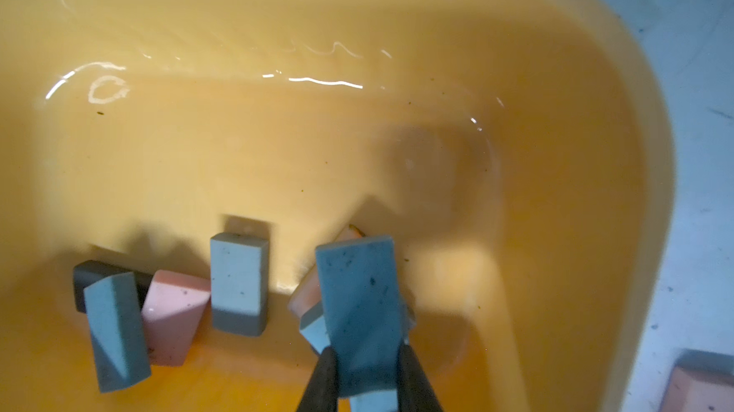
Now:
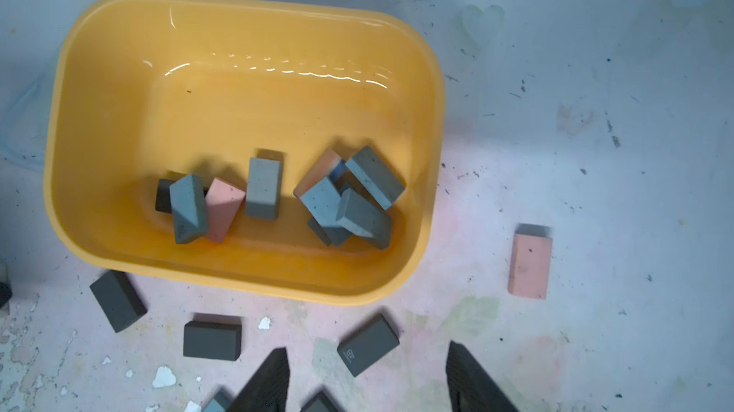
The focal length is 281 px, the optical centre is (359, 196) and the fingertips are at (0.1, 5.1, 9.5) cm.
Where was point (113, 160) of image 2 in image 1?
out of view
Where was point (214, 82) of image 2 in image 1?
[140, 95]
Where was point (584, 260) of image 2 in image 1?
out of view
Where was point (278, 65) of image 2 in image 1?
[250, 63]
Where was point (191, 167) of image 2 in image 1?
[124, 242]
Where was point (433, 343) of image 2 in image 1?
out of view
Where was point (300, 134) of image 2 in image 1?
[295, 190]
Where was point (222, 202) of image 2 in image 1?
[172, 312]
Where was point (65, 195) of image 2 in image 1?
out of view
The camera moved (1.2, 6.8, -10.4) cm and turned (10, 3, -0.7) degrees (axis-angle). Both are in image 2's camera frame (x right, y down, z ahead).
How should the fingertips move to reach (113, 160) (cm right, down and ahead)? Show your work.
Same point in image 1: out of view, so can't triangulate
Estimated depth ≈ 21.6 cm
Right of the camera ≈ -19.0 cm
Down from the camera ≈ -2.6 cm
Offset = (right, down, depth) - fingertips = (-19.0, -2.6, 21.6) - (0.1, 5.1, 9.5) = (-19.1, -7.7, 12.1) cm
Between the fingers? no
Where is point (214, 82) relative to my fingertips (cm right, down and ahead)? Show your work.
Same point in image 1: (140, 95)
Lens distortion: small
Without the rotation = (140, 95) rotated by (-10, -3, 0.7) degrees = (128, 142)
Parallax in x = 128 - 214 = -86 px
Pixels from centre = 128 - 359 = -231 px
Depth = (focal length · move right - pixels from centre · move ahead) / parallax = (281 · 1.2 - (-231) · (-10.4)) / (-86) = (337.2 - 2402.4) / (-86) = -2065.2 / (-86) = 24.0 cm
Right of the camera ≈ -12.4 cm
Down from the camera ≈ -9.1 cm
Offset = (right, down, depth) - fingertips = (-12.4, -9.1, 24.0) - (0.1, 5.1, 9.5) = (-12.5, -14.2, 14.5) cm
Between the fingers? no
